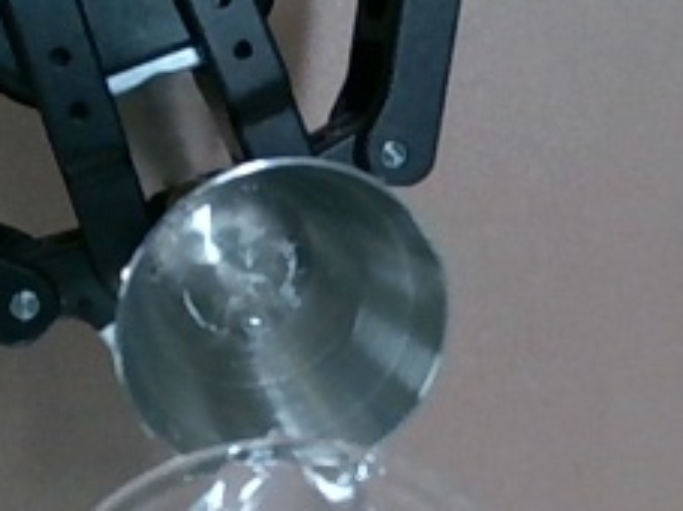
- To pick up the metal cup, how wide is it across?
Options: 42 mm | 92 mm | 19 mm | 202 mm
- 42 mm
